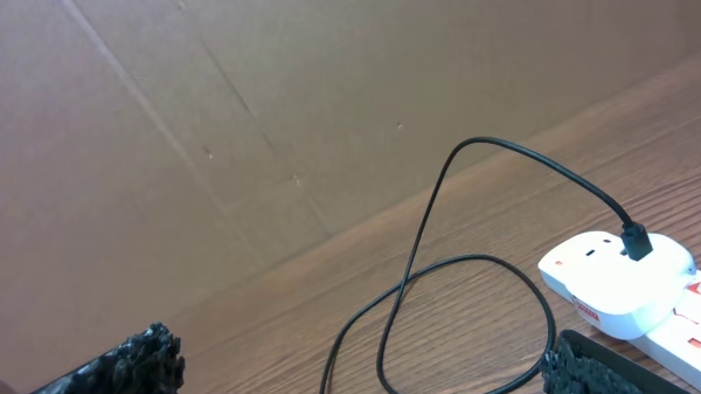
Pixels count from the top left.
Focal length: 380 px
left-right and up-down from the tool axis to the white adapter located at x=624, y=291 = right 6 inches, then down 3 inches
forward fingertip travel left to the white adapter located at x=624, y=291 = 5 inches
